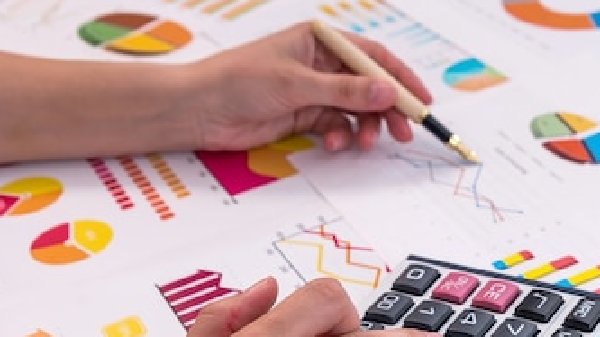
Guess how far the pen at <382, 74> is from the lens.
The pen at <382, 74> sits about 800 millimeters away.
